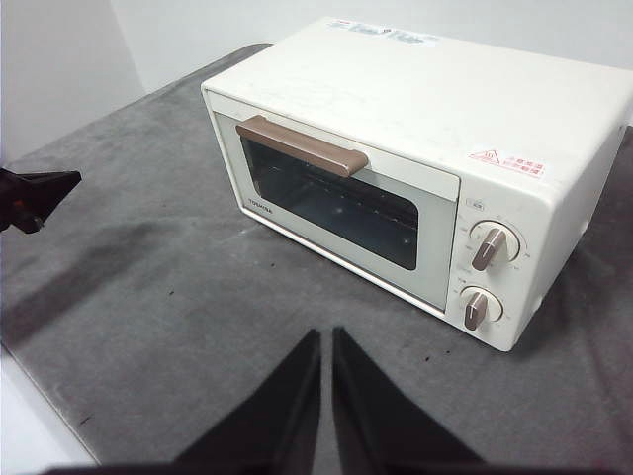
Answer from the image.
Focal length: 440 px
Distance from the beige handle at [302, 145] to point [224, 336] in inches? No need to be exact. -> 9 inches
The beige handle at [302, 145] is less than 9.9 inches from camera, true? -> No
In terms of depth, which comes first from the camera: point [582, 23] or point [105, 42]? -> Point [582, 23]
